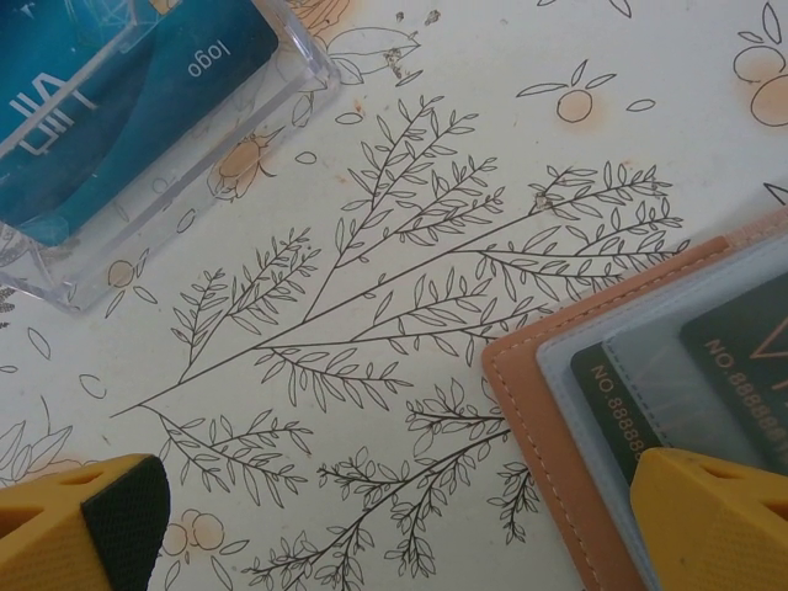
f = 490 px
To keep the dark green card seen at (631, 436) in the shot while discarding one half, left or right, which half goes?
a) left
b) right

a

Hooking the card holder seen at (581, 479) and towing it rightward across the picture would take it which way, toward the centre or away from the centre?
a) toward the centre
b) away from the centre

b

